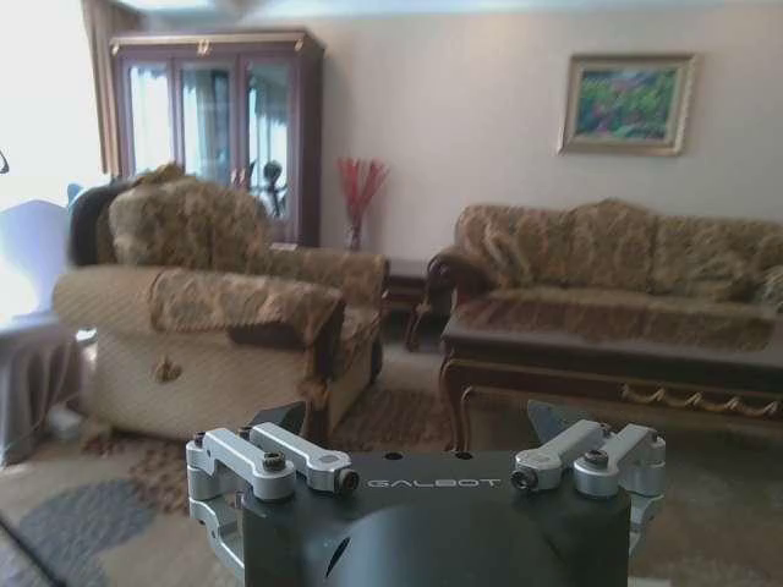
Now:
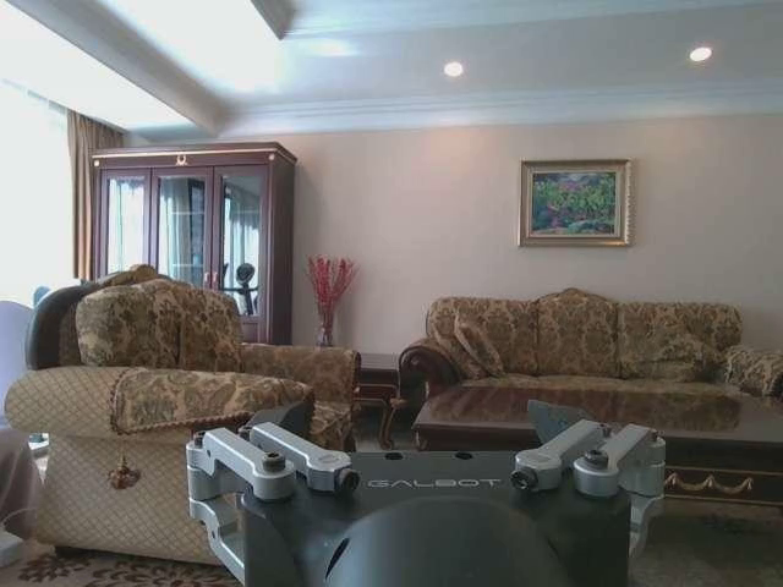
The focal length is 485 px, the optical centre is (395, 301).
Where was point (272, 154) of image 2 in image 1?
[299, 43]
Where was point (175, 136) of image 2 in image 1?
[196, 19]
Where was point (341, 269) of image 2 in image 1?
[371, 171]
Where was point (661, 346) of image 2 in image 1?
[699, 264]
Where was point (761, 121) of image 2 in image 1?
out of view
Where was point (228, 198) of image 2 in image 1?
[253, 90]
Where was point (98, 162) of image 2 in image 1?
[117, 48]
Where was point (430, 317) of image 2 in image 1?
[460, 223]
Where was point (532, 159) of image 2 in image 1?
[583, 53]
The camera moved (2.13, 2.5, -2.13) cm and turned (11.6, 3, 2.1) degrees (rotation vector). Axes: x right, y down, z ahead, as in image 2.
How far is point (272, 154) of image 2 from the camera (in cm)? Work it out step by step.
Same point in image 1: (299, 43)
Lens distortion: small
Corrected for the turn = (299, 43) rotated by (-11.6, -3, -2.1) degrees = (274, 160)
Shift in y = 160 - 154 = 6 px, too small to triangulate
Depth by eye ≈ 352.7 cm
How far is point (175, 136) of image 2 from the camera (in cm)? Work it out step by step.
Same point in image 1: (196, 19)
Lens distortion: small
Corrected for the turn = (196, 19) rotated by (-11.6, -3, -2.1) degrees = (177, 141)
Shift in y = 141 - 136 = 5 px, too small to triangulate
Depth by eye ≈ 411.7 cm
